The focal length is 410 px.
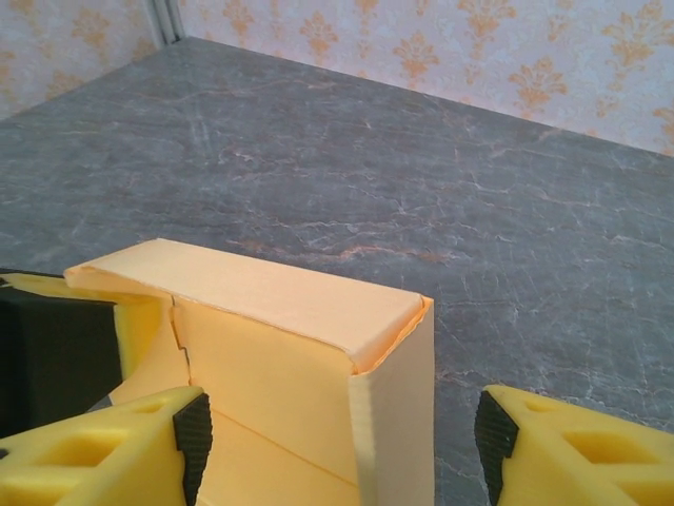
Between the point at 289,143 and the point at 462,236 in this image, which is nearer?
the point at 462,236

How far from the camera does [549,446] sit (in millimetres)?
64

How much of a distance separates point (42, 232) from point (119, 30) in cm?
41.9

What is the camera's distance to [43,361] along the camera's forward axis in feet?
0.492

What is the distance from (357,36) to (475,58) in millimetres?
152

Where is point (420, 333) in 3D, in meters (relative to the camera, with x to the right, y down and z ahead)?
(0.022, 0.023, 0.115)

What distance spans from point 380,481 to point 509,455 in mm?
43

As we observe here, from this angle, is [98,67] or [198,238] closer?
[198,238]

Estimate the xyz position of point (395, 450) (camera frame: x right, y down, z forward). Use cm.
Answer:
(1.5, 5.5, 11.2)

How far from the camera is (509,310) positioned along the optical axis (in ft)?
0.930

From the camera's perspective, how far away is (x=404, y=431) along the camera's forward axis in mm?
116

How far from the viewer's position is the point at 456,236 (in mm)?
333

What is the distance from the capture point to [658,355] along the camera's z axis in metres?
0.258

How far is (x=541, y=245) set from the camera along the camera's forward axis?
32.5 centimetres

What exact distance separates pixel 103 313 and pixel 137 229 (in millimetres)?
197

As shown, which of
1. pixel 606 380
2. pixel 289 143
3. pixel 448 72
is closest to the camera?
pixel 606 380

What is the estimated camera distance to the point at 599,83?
0.408 m
